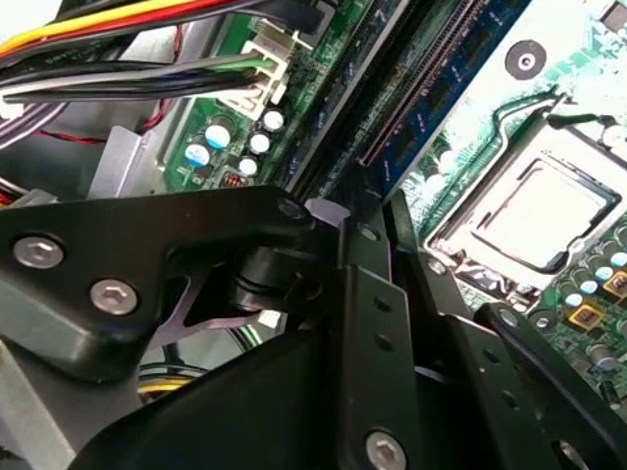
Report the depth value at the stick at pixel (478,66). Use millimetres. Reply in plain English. The stick at pixel (478,66) is at a depth of 134 mm.
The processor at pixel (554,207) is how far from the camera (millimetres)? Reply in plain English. The scene depth at the processor at pixel (554,207) is 171 mm.
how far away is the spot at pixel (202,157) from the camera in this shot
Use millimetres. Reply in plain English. Seen from the camera, the spot at pixel (202,157) lies at a depth of 167 mm.
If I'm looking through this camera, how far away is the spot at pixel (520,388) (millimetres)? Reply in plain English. The estimated depth of the spot at pixel (520,388) from the camera is 90 mm.
